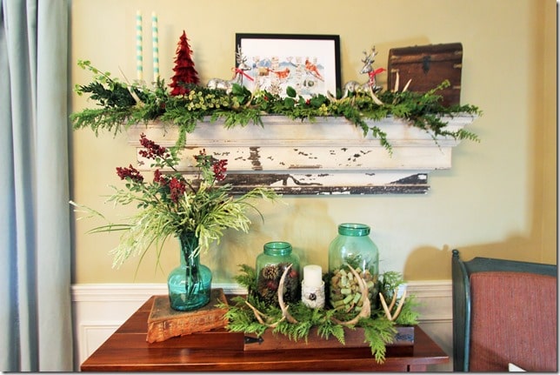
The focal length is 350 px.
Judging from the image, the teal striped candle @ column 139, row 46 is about 0.25 meters long.
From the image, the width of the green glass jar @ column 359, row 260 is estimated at 0.18 meters.
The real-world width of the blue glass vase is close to 0.15 meters.
